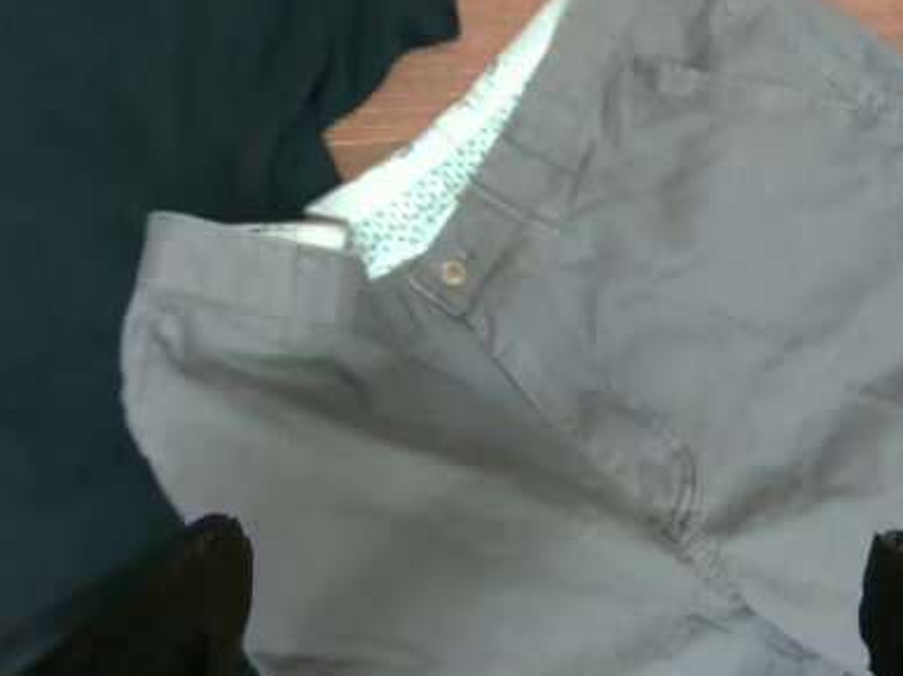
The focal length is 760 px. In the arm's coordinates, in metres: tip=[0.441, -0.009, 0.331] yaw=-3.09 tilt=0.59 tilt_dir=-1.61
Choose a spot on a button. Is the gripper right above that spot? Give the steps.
Button: pixel (452, 272)
Spot straight below the gripper: (520, 429)
Gap right in the picture ≈ -0.041 m
Gap up in the picture ≈ 0.089 m
Picture right, in the arm's axes = (cos(yaw), sin(yaw)) = (cos(-3.09), sin(-3.09)) = (-0.999, -0.052)
Picture up, in the arm's axes = (-sin(yaw), cos(yaw)) = (0.052, -0.999)
Move = gap right · picture right + gap up · picture up = -0.041 · (-0.999, -0.052) + 0.089 · (0.052, -0.999) = (0.046, -0.087) m
New position = tip + move = (0.441, -0.009) + (0.046, -0.087) = (0.487, -0.096) m
Length of the move = √(0.046² + (-0.087)²) = 0.098 m
Lined up (within 0.02 m)? 0.098 ≥ 0.02, so no
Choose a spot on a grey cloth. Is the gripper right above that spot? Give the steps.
Grey cloth: pixel (770, 330)
Spot straight below the gripper: (520, 429)
Gap right in the picture ≈ 0.145 m
Gap up in the picture ≈ 0.059 m
Picture right, in the arm's axes = (cos(yaw), sin(yaw)) = (cos(-3.09), sin(-3.09)) = (-0.999, -0.052)
Picture up, in the arm's axes = (-sin(yaw), cos(yaw)) = (0.052, -0.999)
Move = gap right · picture right + gap up · picture up = 0.145 · (-0.999, -0.052) + 0.059 · (0.052, -0.999) = (-0.142, -0.066) m
New position = tip + move = (0.441, -0.009) + (-0.142, -0.066) = (0.299, -0.075) m
Length of the move = √((-0.142)² + (-0.066)²) = 0.157 m
Lined up (within 0.02 m)? 0.157 ≥ 0.02, so no
